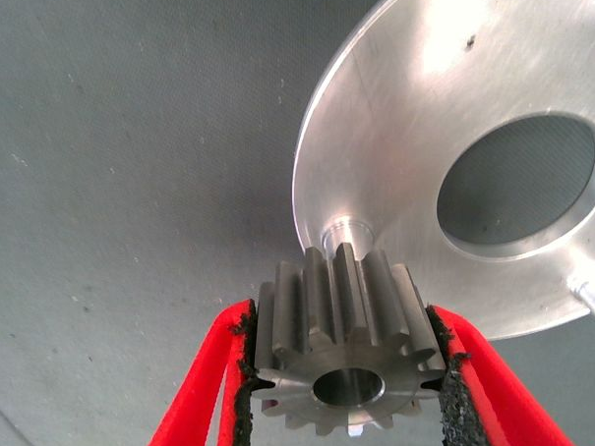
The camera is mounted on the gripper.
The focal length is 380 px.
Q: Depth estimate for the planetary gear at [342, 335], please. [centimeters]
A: 7.4 cm
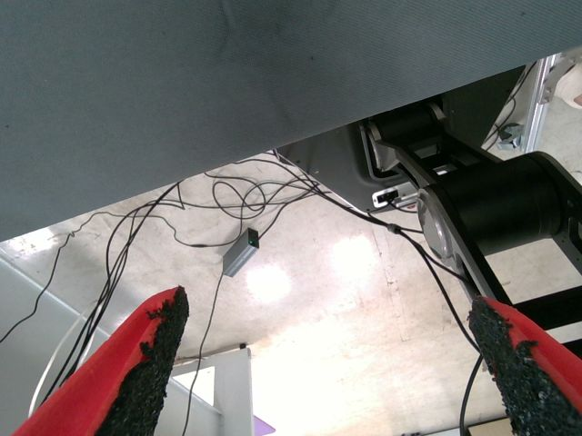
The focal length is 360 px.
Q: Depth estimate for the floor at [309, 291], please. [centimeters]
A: 180.6 cm
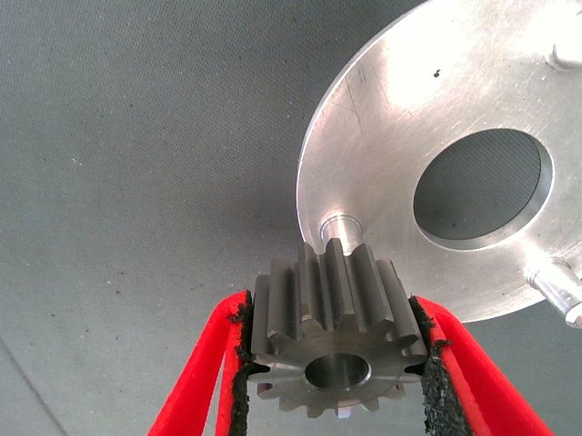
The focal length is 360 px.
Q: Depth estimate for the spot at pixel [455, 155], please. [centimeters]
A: 12.8 cm
